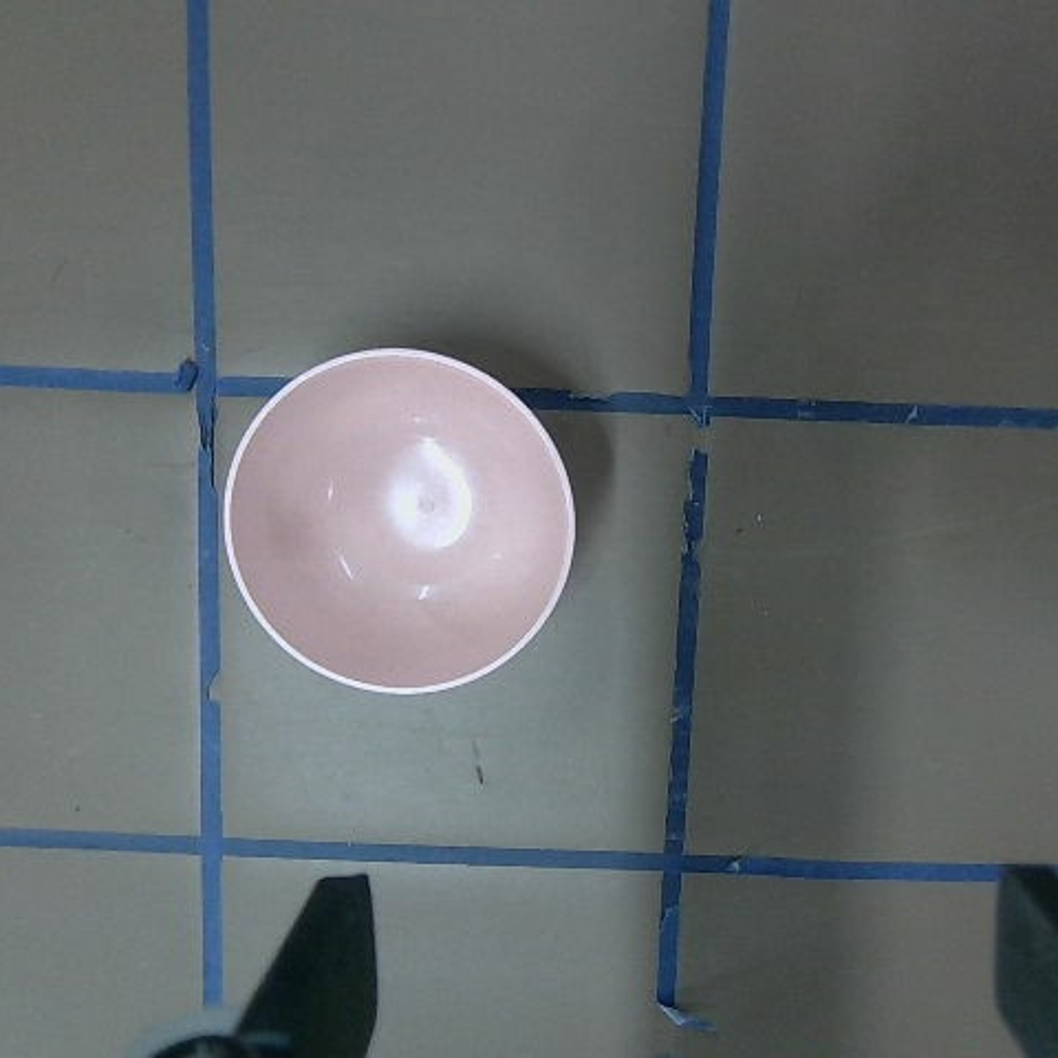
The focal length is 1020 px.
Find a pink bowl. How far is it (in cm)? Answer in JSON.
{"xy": [400, 501], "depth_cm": 49.6}
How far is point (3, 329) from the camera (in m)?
0.49
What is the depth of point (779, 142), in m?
0.48
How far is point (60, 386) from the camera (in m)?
0.49
